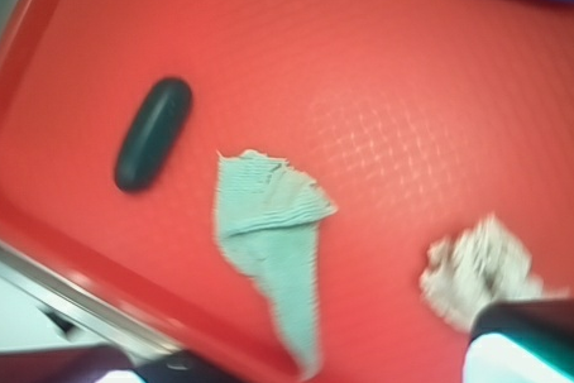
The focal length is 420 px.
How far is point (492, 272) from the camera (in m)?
0.237
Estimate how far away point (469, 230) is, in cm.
24.5
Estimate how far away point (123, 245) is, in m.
0.263
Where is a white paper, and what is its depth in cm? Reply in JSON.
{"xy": [479, 267], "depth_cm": 23.8}
